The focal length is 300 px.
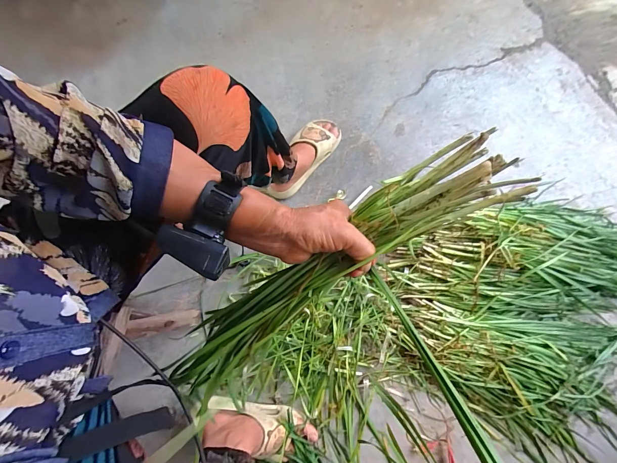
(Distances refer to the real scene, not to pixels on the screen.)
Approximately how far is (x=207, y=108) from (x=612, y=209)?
3.260 ft

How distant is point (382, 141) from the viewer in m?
0.81

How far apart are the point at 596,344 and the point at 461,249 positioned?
37.2 centimetres

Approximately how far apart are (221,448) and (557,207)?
0.94 m

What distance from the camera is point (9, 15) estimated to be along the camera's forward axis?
0.86 meters

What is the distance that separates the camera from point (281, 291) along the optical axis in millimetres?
345

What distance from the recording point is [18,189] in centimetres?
24.0

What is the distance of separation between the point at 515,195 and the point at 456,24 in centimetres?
90.5

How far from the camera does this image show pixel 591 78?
85.8 cm

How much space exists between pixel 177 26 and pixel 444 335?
114.3 centimetres

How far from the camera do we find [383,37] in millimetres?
883

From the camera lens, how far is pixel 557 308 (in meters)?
0.69

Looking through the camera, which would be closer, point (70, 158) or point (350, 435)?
point (70, 158)

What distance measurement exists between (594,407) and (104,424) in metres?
0.92

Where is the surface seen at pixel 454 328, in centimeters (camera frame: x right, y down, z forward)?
(32.0, 21.1, 65.0)

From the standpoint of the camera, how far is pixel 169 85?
306mm

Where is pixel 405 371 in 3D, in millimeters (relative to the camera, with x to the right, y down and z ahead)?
(220, 316, 672)

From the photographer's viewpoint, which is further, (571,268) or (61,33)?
(61,33)

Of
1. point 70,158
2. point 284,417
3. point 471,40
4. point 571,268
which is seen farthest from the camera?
point 471,40

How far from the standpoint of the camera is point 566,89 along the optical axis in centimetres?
84.4

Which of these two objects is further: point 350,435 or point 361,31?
point 361,31

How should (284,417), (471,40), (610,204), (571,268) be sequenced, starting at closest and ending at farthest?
1. (284,417)
2. (571,268)
3. (610,204)
4. (471,40)

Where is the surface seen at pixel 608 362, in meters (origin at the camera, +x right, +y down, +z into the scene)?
(0.672, 0.294, 0.667)
